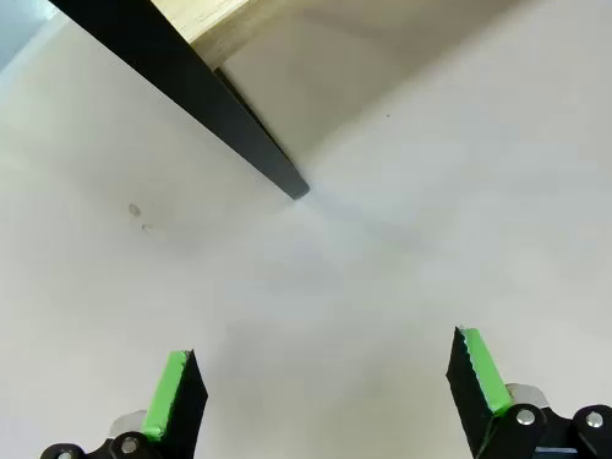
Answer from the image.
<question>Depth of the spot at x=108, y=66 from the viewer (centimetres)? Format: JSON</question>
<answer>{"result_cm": 27}</answer>
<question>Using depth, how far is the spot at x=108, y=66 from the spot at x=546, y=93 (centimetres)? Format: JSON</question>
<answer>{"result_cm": 29}</answer>
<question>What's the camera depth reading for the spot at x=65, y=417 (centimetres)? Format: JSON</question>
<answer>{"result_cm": 26}</answer>
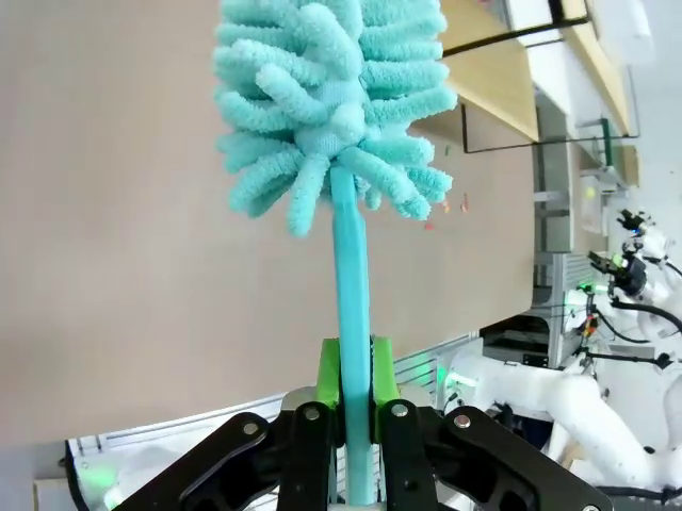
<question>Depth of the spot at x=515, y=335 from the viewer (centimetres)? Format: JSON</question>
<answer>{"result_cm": 255}</answer>
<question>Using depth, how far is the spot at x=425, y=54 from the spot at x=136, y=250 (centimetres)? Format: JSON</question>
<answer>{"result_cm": 35}</answer>
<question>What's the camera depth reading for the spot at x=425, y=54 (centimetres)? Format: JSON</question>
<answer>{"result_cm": 11}</answer>
